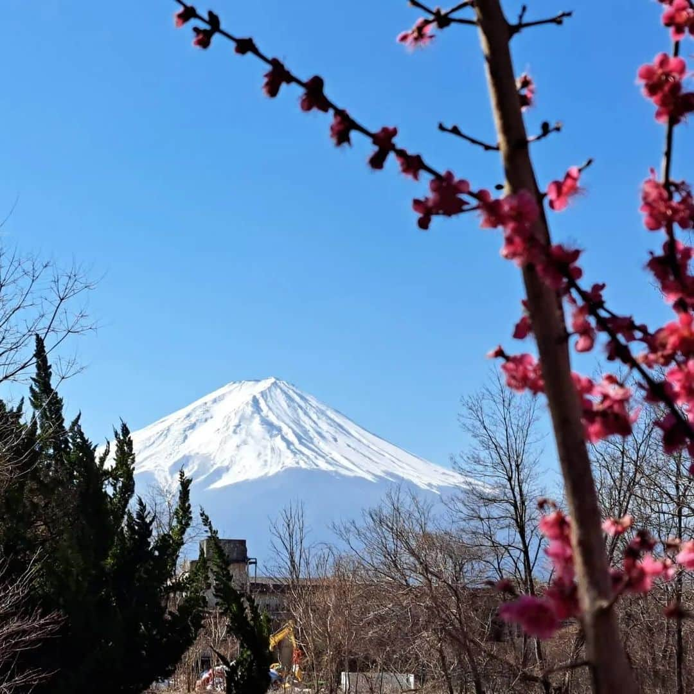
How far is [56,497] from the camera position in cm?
1661

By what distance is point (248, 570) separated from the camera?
135 feet

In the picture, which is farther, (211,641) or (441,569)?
(211,641)

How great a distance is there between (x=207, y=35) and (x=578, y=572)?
130cm

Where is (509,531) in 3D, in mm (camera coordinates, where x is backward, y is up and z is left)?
(-21578, -4412, -3875)

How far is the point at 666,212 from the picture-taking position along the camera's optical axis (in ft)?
5.61

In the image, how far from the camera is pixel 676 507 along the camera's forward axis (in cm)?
1673

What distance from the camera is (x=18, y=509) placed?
48.1 feet

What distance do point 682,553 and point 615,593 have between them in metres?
0.54

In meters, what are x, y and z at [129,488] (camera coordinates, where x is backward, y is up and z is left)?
(-17.53, -2.74, 4.22)

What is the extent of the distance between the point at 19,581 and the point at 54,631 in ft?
3.01

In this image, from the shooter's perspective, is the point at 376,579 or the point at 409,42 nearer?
the point at 409,42

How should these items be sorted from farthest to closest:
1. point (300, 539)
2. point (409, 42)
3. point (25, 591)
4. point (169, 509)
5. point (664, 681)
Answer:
point (169, 509)
point (300, 539)
point (664, 681)
point (25, 591)
point (409, 42)

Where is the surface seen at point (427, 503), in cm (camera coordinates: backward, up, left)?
(-2262, -392, -202)

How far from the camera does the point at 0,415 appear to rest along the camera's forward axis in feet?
51.5

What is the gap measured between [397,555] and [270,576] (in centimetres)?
1236

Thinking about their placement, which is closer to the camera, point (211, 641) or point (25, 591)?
point (25, 591)

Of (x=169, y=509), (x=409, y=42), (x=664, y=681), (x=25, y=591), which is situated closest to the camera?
(x=409, y=42)

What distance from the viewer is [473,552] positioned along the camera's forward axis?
67.1 feet

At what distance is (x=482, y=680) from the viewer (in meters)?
16.6

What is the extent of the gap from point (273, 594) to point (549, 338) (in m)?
29.6

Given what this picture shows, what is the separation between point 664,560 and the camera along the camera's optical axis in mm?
1622

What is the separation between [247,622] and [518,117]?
12564 millimetres
